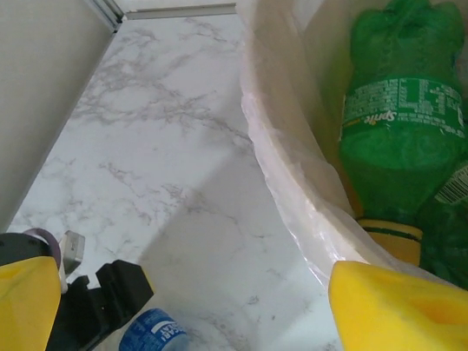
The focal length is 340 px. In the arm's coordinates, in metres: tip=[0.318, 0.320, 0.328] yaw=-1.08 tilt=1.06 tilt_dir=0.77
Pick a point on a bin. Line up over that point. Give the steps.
Bin: at (280, 133)
Going straight down, the gripper lands at: (335, 338)
Error right in the picture: about 0.026 m, ignoring height (the point only appears left of the landing spot because of the viewpoint)
Error up in the picture: about 0.049 m
Picture right, in the arm's axes = (cos(yaw), sin(yaw)) = (cos(-1.08), sin(-1.08)) = (0.471, -0.882)
Picture up, in the arm's axes = (-sin(yaw), cos(yaw)) = (0.882, 0.471)
Move = error right * picture right + error up * picture up = 0.026 * (0.471, -0.882) + 0.049 * (0.882, 0.471) = (0.055, 0.000) m
New position = tip + move = (0.318, 0.320) + (0.055, 0.000) = (0.373, 0.320) m
Distance to move = sqrt(0.055^2 + 0.000^2) = 0.055 m
Lined up before the move (within 0.02 m)? 0.055 >= 0.02, so no
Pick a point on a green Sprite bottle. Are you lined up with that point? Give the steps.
Green Sprite bottle: at (401, 115)
Going straight down, the gripper lands at: (335, 338)
Error right in the picture: about 0.077 m
Error up in the picture: about 0.089 m
Picture right, in the arm's axes = (cos(yaw), sin(yaw)) = (cos(-1.08), sin(-1.08)) = (0.471, -0.882)
Picture up, in the arm's axes = (-sin(yaw), cos(yaw)) = (0.882, 0.471)
Move = error right * picture right + error up * picture up = 0.077 * (0.471, -0.882) + 0.089 * (0.882, 0.471) = (0.115, -0.026) m
New position = tip + move = (0.318, 0.320) + (0.115, -0.026) = (0.433, 0.294) m
Distance to move = sqrt(0.115^2 + (-0.026)^2) = 0.118 m
Lined up (within 0.02 m)? 0.118 >= 0.02, so no
